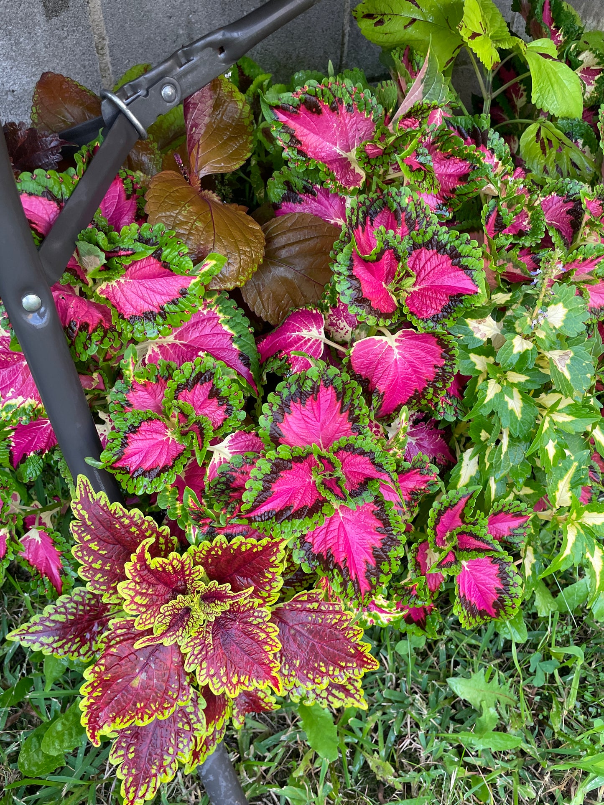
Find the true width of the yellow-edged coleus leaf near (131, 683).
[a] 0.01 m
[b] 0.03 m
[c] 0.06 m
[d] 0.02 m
c
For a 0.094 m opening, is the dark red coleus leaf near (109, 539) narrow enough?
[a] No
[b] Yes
b
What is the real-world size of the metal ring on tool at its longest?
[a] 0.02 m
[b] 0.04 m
b
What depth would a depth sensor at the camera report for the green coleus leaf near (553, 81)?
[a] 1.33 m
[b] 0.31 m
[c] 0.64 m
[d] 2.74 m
c
